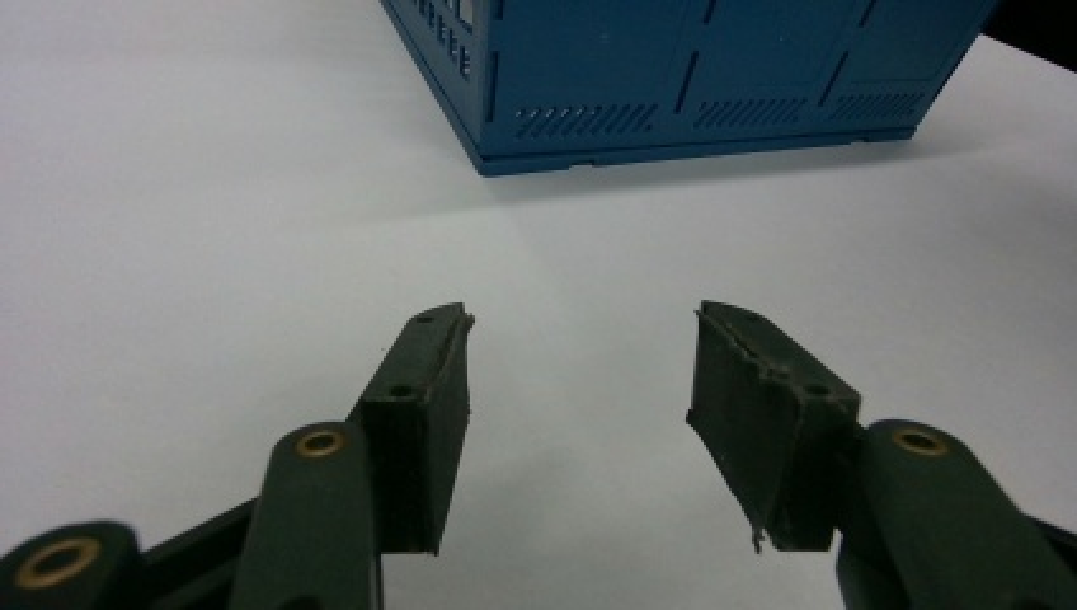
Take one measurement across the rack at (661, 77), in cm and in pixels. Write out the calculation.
Physical size ~ 25.9 cm
Opposite edges: (430, 87), (941, 87)
Size in pixels = 941 - 430 = 511 px
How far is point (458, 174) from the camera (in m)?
0.21
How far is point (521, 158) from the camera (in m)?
0.22
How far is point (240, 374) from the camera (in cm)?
13.6
